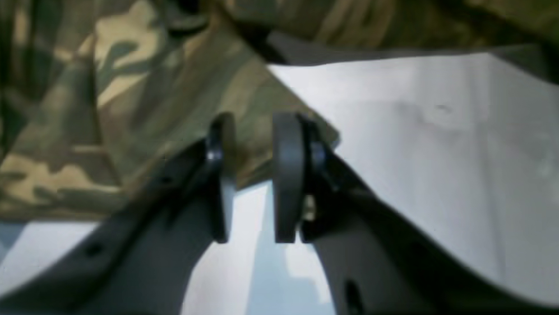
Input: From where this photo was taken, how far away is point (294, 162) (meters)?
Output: ~0.091 meters
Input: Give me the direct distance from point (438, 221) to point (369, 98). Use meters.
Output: ~0.069 meters
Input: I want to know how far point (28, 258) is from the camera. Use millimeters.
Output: ~188 millimeters
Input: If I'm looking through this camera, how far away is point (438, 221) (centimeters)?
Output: ~15.3 centimeters
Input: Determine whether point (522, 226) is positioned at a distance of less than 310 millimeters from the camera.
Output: yes
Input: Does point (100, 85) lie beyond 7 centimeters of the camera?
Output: yes
